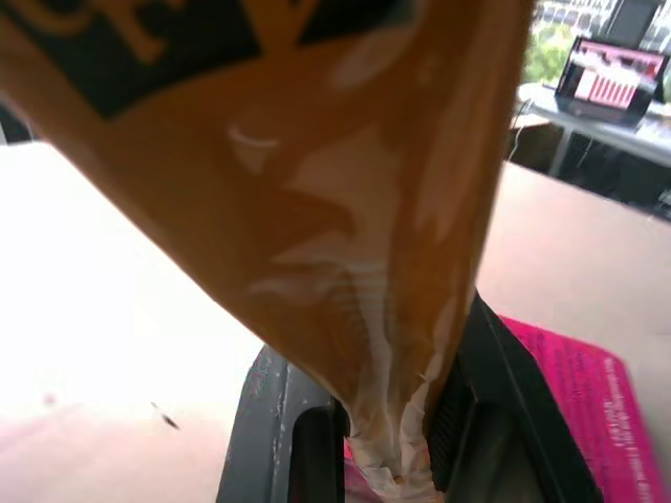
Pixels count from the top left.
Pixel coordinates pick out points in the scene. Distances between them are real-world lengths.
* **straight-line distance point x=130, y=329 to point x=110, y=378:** 0.036 m
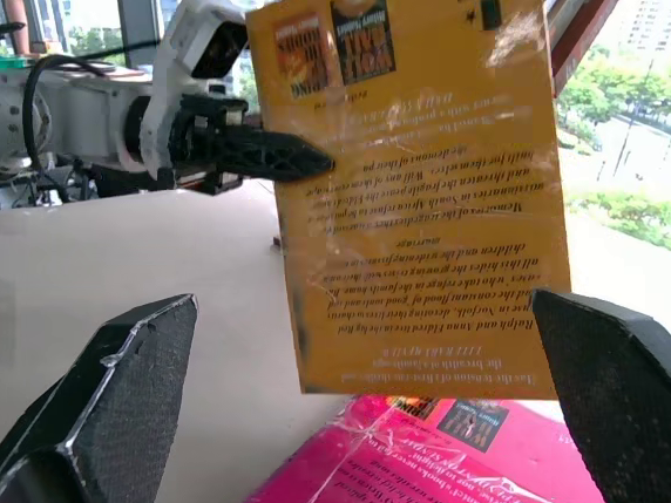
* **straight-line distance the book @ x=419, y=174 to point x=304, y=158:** 0.060 m
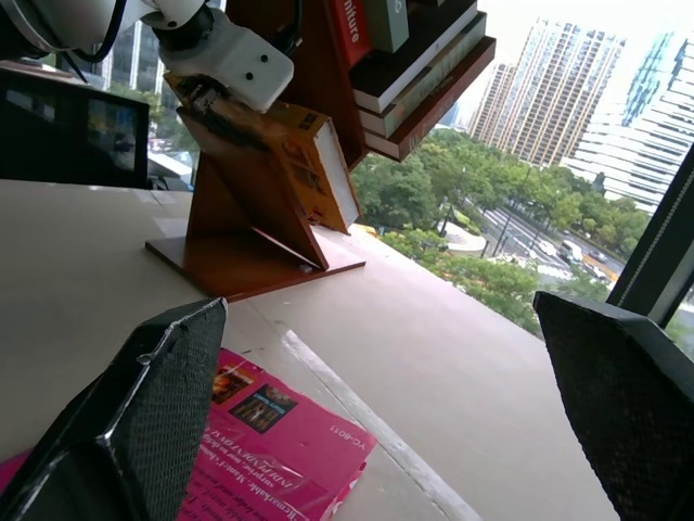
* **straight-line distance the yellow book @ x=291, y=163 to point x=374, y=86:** 0.103 m
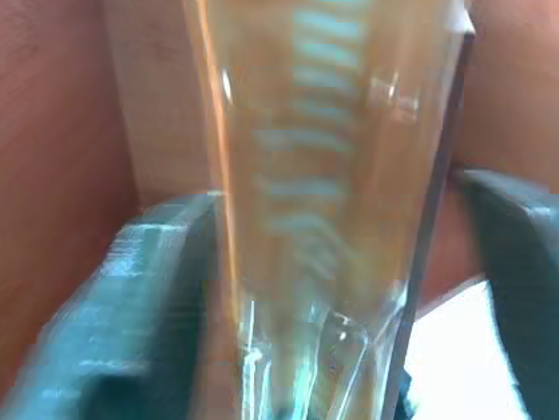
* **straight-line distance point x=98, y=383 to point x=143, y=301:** 0.011 m
